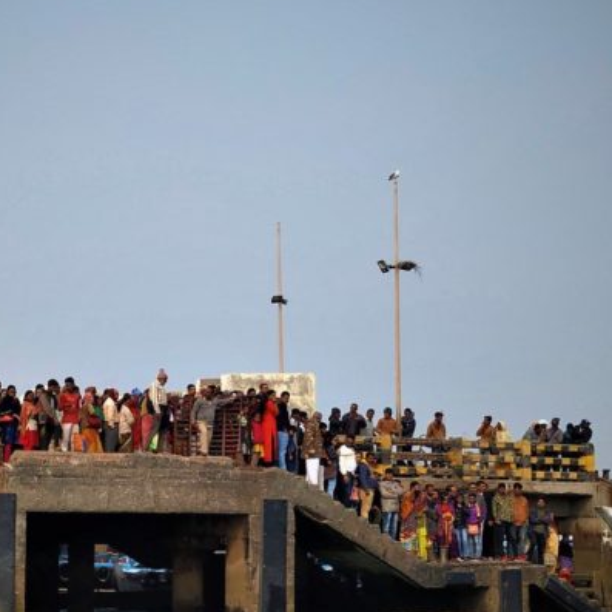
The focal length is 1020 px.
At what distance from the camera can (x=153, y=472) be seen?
53.9ft

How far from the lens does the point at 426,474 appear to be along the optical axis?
23.5 metres

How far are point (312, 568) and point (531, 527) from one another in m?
5.19

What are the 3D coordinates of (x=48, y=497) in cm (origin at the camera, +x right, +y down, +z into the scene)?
(-403, 300, 1559)

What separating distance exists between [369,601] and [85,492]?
9.16 m

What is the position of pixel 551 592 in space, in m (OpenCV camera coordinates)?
(5.00, 5.90, 21.15)

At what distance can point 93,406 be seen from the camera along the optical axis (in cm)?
1867

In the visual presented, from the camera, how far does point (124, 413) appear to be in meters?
19.0

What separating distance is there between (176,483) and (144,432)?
97.1 inches

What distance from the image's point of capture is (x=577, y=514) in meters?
26.2

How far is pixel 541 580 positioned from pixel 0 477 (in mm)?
11266

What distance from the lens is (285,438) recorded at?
18943mm

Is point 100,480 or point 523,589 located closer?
point 100,480

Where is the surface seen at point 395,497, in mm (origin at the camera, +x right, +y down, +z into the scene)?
(1855, 4010, 21394)

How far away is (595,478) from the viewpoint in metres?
26.2

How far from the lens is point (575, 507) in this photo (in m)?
26.3

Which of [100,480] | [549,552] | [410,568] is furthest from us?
[549,552]

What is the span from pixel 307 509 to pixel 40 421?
5.04 meters

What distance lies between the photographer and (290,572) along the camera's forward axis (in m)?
17.4

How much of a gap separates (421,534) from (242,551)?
539cm

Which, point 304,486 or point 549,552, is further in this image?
point 549,552

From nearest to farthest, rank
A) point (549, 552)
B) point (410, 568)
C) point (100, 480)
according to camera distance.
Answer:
1. point (100, 480)
2. point (410, 568)
3. point (549, 552)

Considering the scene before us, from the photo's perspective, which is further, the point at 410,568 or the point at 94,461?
the point at 410,568
